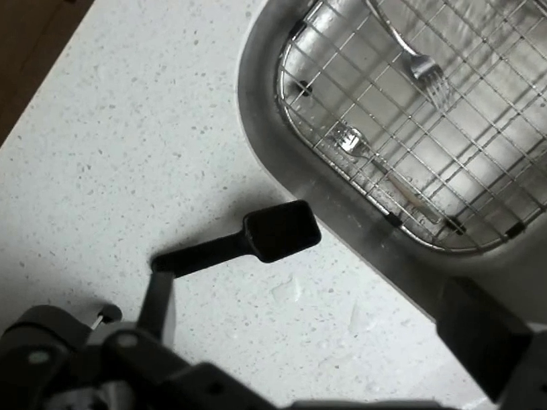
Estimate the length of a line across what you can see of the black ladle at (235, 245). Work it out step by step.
Physical size ≈ 14.0 cm
Endpoints: (159, 271), (315, 219)
Size in pixels = √((315 − 159)² + (271 − 219)²) = 164 px
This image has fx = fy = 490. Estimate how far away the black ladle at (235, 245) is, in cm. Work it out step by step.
Distance = focal length × physical size / size in pixels = 490 × 14.0 / 164 = 41.8 cm
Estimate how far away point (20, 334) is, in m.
0.349
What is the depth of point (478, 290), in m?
0.144
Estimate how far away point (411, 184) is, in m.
0.610
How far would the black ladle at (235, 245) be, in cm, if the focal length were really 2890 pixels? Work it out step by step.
Distance = focal length × physical size / size in pixels = 2890 × 14.0 / 164 = 246.7 cm
